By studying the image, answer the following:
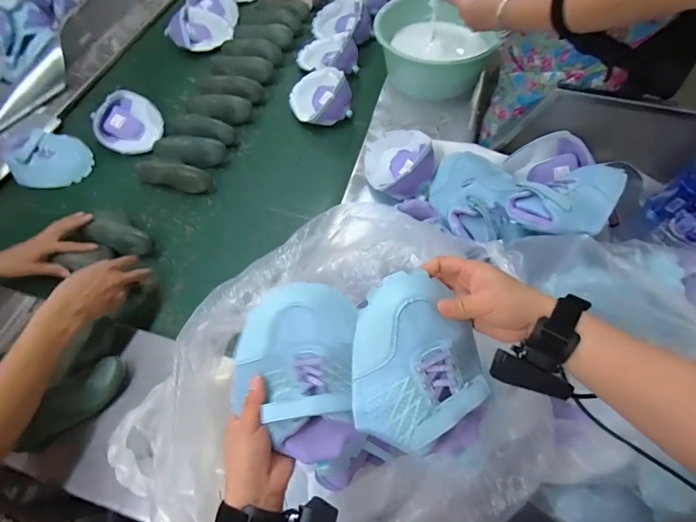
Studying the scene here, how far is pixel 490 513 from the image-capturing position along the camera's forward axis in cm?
38.0

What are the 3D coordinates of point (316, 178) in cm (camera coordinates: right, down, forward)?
(-7.3, -19.2, 85.1)

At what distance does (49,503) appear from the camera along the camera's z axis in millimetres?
673

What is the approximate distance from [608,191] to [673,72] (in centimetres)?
34.8

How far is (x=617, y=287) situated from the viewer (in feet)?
1.488

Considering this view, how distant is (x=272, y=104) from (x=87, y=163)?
46.9 centimetres

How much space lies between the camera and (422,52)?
0.976 metres

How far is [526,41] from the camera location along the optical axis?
69.3 centimetres

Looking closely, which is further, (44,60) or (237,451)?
(44,60)

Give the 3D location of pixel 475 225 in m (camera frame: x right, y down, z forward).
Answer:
(0.215, -0.060, 0.616)

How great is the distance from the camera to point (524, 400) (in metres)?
0.400

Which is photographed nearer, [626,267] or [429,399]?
[429,399]

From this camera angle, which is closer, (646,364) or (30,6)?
(646,364)

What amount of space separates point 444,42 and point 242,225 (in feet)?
2.306

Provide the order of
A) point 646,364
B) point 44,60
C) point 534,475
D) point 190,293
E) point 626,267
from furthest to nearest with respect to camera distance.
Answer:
point 44,60 → point 190,293 → point 626,267 → point 534,475 → point 646,364

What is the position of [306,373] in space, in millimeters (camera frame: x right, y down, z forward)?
(-42, 112, 362)

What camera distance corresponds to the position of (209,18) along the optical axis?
1103 mm

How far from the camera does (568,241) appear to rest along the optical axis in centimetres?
50.4

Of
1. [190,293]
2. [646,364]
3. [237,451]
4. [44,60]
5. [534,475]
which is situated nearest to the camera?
[646,364]

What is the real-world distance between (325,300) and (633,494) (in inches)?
15.95

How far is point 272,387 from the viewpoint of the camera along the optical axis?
369 millimetres

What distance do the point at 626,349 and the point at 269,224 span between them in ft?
2.162

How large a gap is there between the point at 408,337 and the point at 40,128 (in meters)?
1.068
